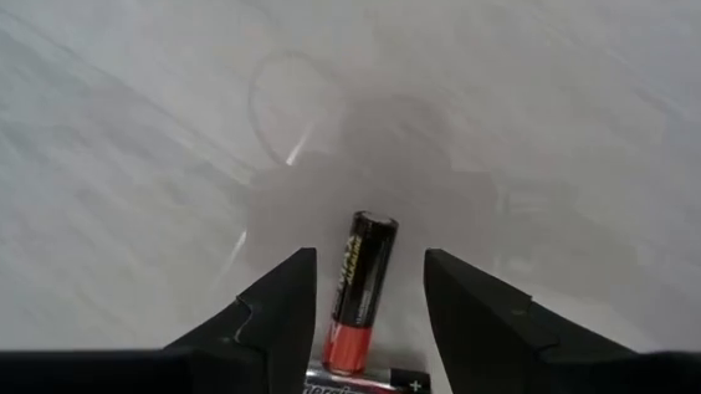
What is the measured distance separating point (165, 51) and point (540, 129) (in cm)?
12.3

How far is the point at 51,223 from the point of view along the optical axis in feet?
0.49

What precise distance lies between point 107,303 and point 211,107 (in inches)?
3.41

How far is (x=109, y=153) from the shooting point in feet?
0.46

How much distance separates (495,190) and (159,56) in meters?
0.12

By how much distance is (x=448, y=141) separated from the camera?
125 mm

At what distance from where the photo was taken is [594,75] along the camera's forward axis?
0.12 metres

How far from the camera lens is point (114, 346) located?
152 millimetres

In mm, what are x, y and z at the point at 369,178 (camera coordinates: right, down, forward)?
(6, -6, 130)

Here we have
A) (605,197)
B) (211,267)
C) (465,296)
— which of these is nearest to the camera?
(465,296)

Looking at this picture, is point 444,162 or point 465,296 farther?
point 444,162

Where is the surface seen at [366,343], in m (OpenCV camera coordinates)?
(0.005, 0.046, 0.127)

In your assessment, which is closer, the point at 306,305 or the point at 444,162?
the point at 306,305

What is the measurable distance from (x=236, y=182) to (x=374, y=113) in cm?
5.2

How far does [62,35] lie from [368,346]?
0.15 m

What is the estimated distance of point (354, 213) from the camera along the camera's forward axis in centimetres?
13.1

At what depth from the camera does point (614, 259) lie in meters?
0.12

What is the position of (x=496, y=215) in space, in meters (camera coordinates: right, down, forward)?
(0.045, 0.006, 0.127)

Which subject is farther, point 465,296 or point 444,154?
point 444,154

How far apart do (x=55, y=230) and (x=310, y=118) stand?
10.9 cm

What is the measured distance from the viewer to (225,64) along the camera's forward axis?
0.429 ft

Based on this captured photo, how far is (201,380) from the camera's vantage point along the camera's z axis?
0.116 feet

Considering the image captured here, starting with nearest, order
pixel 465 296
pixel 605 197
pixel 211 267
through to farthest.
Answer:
pixel 465 296, pixel 605 197, pixel 211 267
